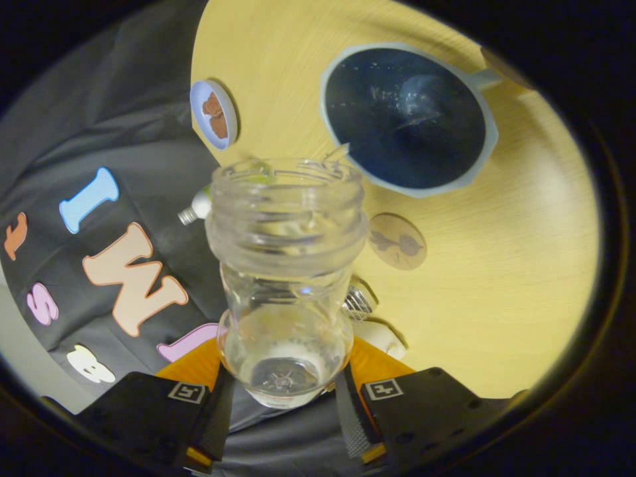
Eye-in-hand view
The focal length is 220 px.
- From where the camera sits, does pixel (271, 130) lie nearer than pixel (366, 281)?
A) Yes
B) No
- A)
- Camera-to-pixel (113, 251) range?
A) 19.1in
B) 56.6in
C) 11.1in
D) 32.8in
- A)
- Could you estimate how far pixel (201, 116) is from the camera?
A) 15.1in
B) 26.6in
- A)
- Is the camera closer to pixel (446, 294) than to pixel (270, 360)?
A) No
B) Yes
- A)
